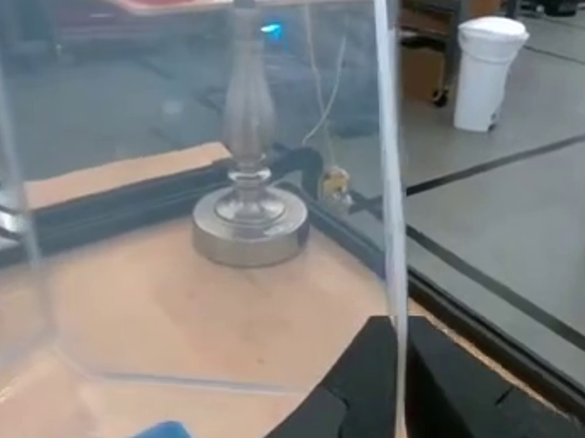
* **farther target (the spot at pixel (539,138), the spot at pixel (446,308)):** The spot at pixel (539,138).
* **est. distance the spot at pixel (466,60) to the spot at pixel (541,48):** 1.73 m.
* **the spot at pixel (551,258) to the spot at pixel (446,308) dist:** 1.68 m.
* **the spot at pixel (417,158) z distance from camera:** 2.70 m.
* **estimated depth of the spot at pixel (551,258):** 1.95 m.
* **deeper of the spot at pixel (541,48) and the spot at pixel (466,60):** The spot at pixel (541,48).
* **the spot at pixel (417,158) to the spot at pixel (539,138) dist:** 0.80 m.
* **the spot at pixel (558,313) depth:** 1.68 m.
